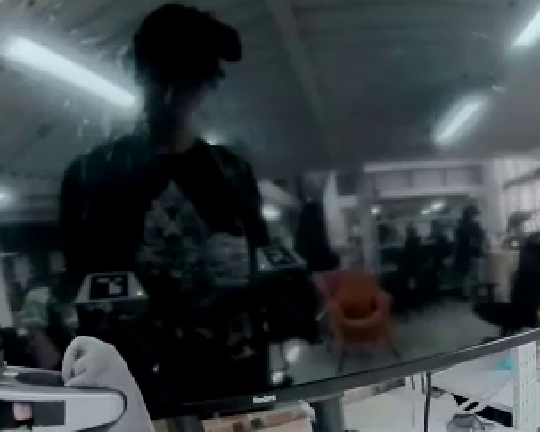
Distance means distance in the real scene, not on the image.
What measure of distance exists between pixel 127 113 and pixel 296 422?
1.15 m

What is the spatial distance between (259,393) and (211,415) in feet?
0.17

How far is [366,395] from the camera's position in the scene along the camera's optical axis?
97.8 cm

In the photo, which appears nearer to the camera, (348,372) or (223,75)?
(348,372)

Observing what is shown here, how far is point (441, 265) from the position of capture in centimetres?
21.9

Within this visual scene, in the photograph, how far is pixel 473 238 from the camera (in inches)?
8.76

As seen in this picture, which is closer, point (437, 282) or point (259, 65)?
point (437, 282)

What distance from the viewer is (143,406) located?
190mm

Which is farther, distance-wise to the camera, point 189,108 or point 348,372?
point 189,108

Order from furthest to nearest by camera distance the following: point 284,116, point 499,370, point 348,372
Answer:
point 499,370 → point 284,116 → point 348,372

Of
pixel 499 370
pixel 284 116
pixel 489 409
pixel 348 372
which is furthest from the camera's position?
pixel 499 370

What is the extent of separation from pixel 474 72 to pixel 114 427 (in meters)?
0.51

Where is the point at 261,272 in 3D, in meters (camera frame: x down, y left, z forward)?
(0.048, 0.009, 0.234)

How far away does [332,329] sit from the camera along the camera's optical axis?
0.707ft

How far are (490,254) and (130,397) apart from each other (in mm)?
363

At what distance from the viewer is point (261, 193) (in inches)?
9.84

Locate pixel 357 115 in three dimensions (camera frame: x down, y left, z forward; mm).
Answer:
(-102, -80, 261)

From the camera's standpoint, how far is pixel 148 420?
7.33 inches

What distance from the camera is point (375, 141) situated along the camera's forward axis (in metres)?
0.25

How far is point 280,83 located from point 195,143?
0.10 metres

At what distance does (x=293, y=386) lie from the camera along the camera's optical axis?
207mm

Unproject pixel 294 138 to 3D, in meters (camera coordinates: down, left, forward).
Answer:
(-0.072, -0.021, 0.260)

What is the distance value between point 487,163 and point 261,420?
1.16 m
